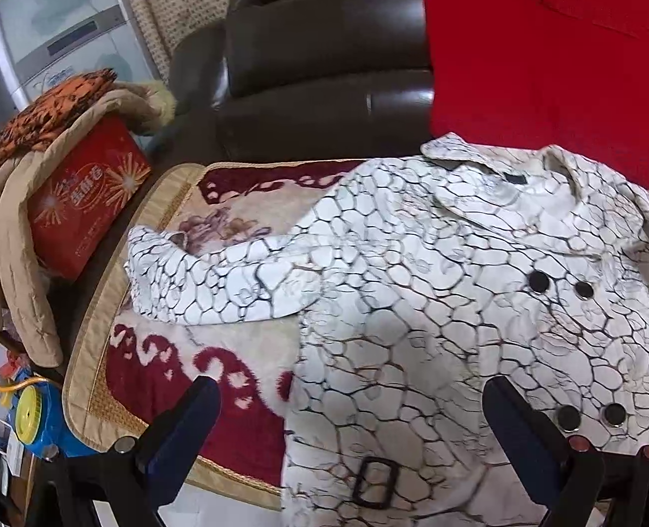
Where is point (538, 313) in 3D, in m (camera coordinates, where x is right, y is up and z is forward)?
(0.186, -0.041, 0.219)

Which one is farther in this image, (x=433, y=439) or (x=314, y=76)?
(x=314, y=76)

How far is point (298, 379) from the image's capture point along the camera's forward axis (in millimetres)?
252

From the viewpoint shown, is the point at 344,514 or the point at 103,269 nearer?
the point at 344,514

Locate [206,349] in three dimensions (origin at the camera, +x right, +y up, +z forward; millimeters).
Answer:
(-132, -92, 313)

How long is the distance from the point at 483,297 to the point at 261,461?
0.25 metres

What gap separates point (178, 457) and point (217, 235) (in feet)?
1.41

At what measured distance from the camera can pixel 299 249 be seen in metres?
0.34

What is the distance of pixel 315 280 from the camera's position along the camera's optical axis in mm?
309

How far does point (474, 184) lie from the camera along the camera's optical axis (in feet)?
1.06

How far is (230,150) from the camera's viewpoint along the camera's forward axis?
2.210 feet

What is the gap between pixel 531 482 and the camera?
0.06 m

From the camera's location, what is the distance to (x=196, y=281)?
0.35 meters

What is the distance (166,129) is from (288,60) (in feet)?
1.17

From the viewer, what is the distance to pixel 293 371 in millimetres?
263

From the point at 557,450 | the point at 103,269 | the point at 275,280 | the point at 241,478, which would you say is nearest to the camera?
the point at 557,450

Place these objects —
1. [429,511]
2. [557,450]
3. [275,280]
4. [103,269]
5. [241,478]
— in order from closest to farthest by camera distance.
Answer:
1. [557,450]
2. [429,511]
3. [241,478]
4. [275,280]
5. [103,269]

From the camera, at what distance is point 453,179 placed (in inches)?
12.85

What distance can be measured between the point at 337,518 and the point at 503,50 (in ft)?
2.18

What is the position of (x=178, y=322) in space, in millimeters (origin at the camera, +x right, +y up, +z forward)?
(-184, -71, 350)

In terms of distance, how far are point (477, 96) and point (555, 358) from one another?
43.5 cm

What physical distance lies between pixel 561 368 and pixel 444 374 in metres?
0.10

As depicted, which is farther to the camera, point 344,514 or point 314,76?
point 314,76
